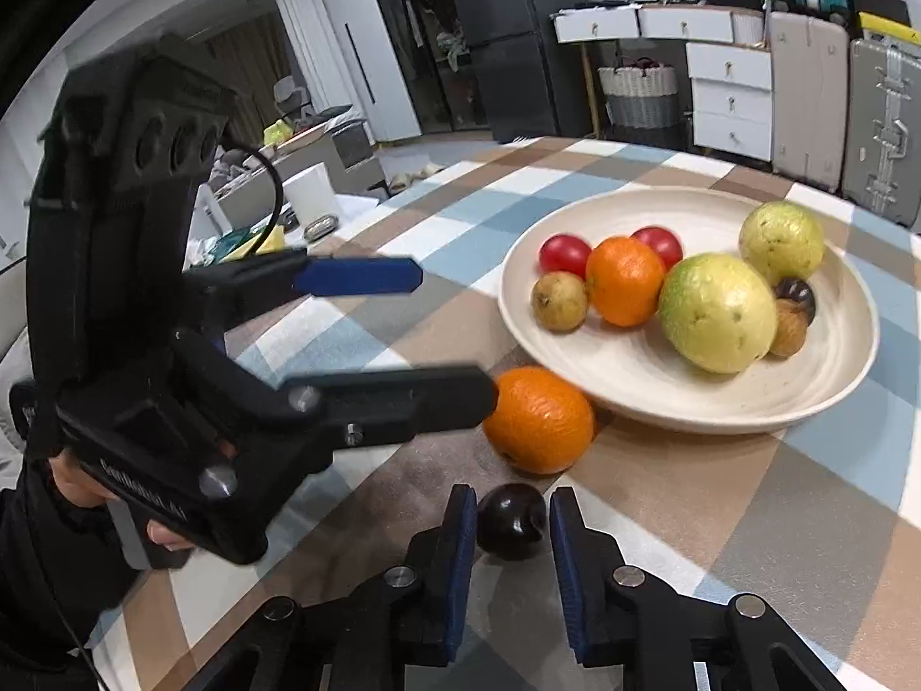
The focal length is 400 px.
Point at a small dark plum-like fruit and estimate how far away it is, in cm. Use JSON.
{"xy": [511, 522], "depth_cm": 13.1}
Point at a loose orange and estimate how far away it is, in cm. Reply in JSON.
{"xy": [539, 420], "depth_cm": 14.0}
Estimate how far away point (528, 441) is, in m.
0.141
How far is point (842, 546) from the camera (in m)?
0.113
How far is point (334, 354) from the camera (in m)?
0.259
